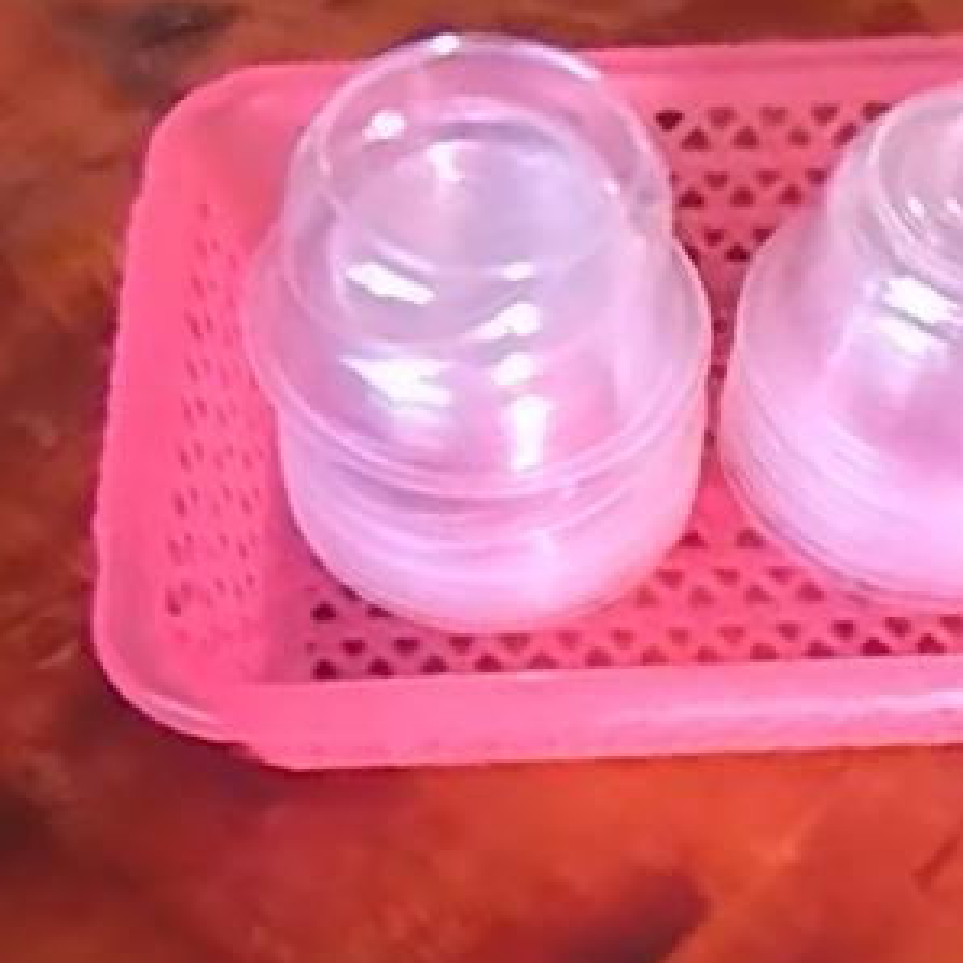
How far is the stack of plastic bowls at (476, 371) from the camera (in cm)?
48.1
